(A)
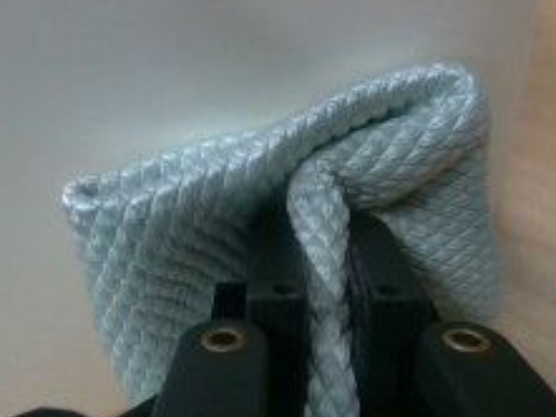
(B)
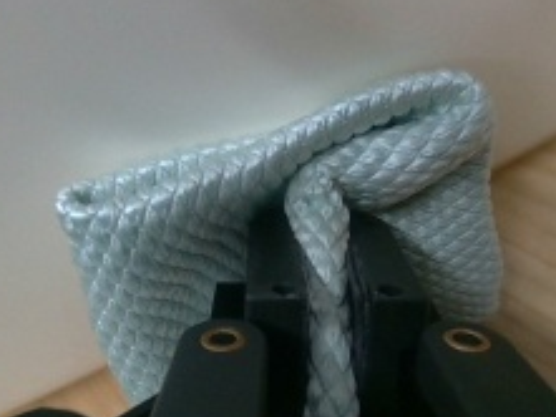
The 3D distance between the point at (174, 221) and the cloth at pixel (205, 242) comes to 0.008 m.
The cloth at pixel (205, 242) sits 0.095 m from the camera.
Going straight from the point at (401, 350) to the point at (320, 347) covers 0.012 m.
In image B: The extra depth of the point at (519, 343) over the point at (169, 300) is 0.028 m.
